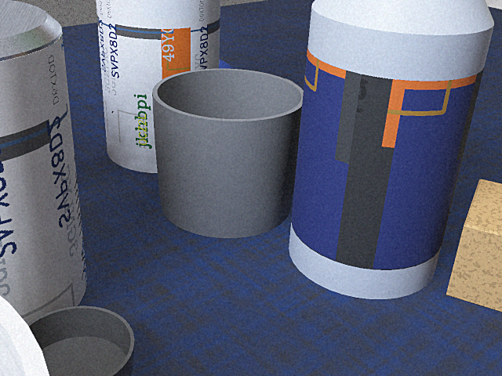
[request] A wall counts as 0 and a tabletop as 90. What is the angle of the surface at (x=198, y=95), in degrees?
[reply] 1
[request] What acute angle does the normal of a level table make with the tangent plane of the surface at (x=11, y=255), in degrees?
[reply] 0
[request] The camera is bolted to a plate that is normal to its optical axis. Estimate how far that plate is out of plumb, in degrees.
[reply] 29
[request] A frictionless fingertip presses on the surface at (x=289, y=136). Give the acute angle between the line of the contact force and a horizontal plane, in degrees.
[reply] 1
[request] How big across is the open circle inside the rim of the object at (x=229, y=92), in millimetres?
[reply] 68
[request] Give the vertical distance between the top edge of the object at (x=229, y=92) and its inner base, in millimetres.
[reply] 57
